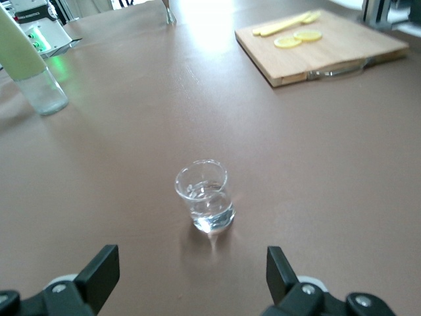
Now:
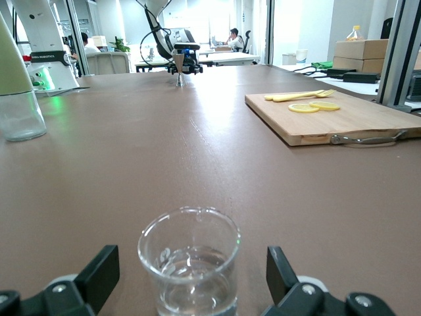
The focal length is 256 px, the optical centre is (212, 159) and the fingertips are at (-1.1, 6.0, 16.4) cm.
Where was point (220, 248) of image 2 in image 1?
[217, 180]
